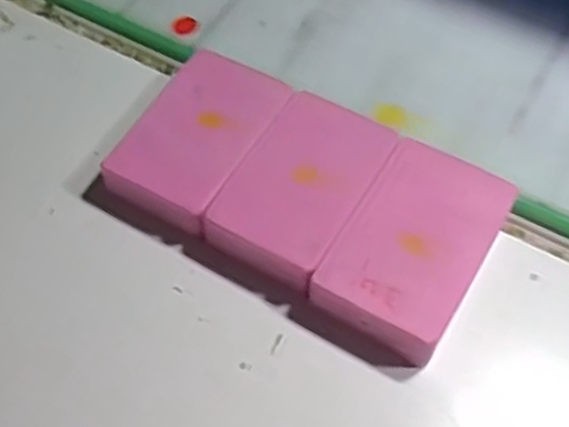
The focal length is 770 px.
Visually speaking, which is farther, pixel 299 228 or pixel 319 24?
pixel 319 24

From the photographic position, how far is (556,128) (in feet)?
0.968

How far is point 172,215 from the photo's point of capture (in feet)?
0.872

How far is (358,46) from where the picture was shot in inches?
12.47

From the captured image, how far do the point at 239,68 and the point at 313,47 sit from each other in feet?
0.125

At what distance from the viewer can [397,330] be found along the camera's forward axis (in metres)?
0.241

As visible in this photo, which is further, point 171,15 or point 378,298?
point 171,15

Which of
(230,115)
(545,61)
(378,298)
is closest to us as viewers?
(378,298)

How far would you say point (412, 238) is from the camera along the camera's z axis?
0.253 metres

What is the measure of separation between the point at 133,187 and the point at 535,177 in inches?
5.70

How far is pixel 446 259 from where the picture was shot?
25.0 centimetres

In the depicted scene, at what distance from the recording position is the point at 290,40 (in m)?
0.319

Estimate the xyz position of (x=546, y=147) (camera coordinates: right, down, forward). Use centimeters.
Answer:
(9.8, -2.5, 29.0)

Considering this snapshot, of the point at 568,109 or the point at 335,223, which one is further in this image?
the point at 568,109

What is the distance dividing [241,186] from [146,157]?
36mm

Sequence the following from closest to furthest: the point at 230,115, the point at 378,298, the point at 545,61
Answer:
the point at 378,298
the point at 230,115
the point at 545,61

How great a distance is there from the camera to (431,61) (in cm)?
31.3

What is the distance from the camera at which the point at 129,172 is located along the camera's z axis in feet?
0.880

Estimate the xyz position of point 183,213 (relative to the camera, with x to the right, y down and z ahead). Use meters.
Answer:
(-0.035, 0.000, 0.263)

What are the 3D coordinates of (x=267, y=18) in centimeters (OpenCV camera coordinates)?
(-0.7, -8.3, 32.8)

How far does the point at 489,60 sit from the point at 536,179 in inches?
2.35

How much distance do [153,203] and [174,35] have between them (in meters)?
0.091

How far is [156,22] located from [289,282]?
0.139 meters
